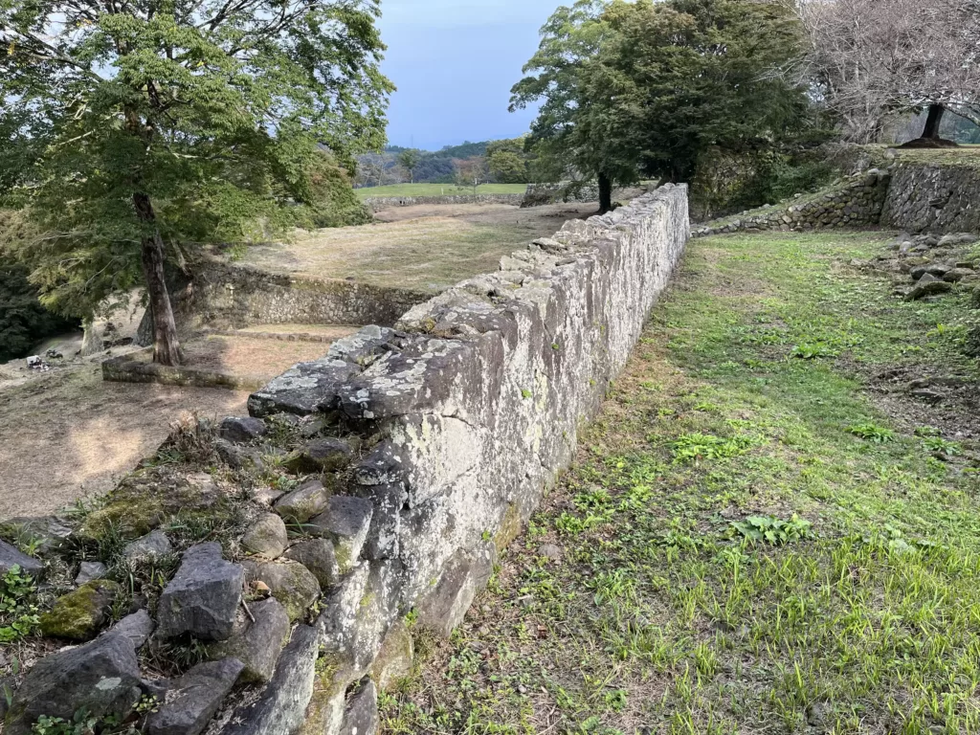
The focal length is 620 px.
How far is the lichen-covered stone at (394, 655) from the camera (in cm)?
260.9
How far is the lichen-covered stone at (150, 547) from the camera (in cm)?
188.3
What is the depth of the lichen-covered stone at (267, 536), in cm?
208.0
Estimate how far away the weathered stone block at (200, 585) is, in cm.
170.5
